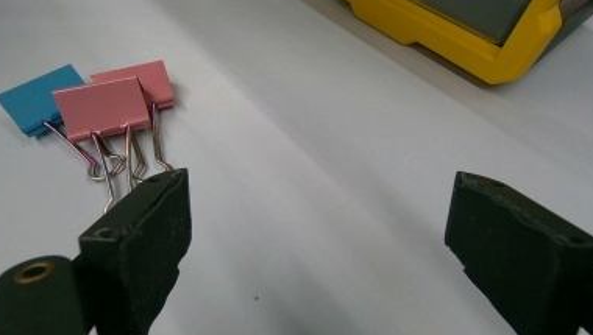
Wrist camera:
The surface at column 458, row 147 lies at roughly 19.5 cm from the camera.
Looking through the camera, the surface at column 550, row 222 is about 6.9 cm away.
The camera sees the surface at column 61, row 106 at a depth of 16.8 cm.
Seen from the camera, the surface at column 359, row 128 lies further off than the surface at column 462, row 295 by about 5.4 cm.
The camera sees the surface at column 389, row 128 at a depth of 20.1 cm.
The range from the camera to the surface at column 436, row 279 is 15.0 cm.
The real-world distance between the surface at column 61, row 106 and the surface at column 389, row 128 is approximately 17.8 cm.
